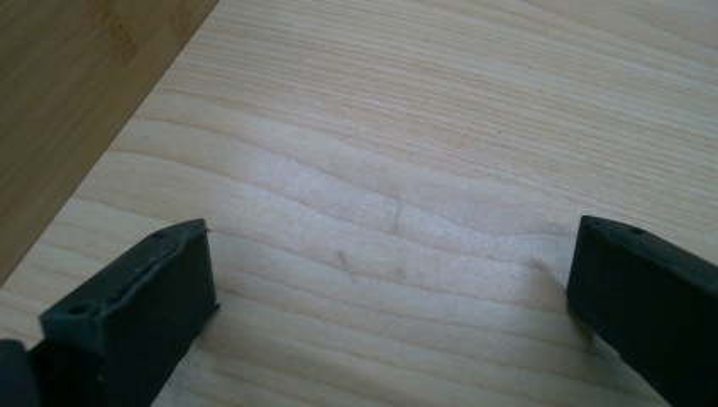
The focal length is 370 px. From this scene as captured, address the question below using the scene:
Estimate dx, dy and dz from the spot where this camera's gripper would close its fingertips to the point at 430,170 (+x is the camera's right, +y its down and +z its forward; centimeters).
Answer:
(1.3, -1.7, 0.1)

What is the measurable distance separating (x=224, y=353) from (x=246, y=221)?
0.116 feet

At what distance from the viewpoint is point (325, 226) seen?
105 mm

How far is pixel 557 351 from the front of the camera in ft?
0.294

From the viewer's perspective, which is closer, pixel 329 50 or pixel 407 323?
pixel 407 323

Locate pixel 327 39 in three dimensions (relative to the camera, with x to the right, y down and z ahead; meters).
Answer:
(-0.012, -0.062, 0.140)

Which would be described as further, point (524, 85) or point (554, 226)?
point (524, 85)

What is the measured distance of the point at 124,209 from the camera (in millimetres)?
107

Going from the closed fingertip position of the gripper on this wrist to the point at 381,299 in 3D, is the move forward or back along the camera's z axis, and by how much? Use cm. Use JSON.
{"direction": "back", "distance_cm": 1.7}

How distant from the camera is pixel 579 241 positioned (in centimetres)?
8.0

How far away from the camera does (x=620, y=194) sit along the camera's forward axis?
0.110 metres

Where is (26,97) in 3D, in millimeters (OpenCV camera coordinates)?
(-82, -26, 90)

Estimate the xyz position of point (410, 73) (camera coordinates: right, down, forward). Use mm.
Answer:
(19, -46, 132)

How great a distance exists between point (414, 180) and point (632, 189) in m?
0.066

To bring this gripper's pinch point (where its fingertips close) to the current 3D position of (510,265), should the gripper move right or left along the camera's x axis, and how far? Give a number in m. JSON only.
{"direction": "right", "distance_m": 0.032}

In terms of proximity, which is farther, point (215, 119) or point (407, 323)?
point (215, 119)

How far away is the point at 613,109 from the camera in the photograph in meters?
0.125

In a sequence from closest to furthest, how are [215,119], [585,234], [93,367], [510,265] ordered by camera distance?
[93,367] < [585,234] < [510,265] < [215,119]

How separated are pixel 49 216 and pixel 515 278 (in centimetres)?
13.1

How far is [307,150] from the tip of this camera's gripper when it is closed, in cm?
3.5

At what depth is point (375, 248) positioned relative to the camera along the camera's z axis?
0.102m

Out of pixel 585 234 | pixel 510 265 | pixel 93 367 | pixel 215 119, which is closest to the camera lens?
pixel 93 367

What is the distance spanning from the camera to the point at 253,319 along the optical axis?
0.093m

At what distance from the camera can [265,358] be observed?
8.9 cm

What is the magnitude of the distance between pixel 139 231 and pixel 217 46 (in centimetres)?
7.6

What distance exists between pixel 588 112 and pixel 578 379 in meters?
0.085
